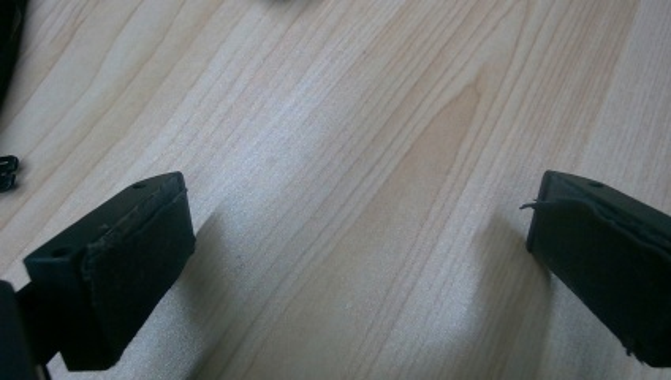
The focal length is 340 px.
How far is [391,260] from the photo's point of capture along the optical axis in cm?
9.7

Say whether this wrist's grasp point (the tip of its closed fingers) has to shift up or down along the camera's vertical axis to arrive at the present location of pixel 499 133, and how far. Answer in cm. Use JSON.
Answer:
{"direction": "up", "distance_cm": 2.1}

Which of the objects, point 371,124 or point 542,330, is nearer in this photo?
point 542,330

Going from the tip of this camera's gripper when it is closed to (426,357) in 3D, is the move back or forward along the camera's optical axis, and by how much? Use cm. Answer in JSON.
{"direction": "back", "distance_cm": 2.2}

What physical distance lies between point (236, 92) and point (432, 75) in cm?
6.8

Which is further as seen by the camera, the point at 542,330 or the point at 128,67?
the point at 128,67

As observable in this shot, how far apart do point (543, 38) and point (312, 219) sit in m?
0.110

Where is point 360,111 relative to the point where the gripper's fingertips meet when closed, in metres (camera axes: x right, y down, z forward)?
(-0.002, -0.028, 0.003)

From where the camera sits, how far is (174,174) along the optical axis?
3.16 inches

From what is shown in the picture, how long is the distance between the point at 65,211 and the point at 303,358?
81 mm

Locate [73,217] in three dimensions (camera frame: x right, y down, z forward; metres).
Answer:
(-0.077, 0.008, 0.100)

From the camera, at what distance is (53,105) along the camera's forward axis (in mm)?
114

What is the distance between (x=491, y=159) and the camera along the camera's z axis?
0.358ft

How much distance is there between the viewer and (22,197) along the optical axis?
0.102 meters

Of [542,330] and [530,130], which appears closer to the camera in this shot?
[542,330]

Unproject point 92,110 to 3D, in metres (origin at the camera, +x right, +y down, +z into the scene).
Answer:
(-0.081, -0.027, 0.113)

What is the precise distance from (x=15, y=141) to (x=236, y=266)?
0.084 metres

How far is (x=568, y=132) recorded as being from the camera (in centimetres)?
11.3

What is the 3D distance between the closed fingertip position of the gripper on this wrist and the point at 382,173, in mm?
10

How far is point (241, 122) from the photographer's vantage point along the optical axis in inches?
4.43

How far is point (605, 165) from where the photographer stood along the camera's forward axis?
109mm

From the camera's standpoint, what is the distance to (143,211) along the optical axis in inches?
2.64

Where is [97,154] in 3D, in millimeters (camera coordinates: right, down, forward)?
(-75, -11, 107)

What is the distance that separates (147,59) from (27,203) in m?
0.060

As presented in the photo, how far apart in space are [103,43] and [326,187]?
0.327ft
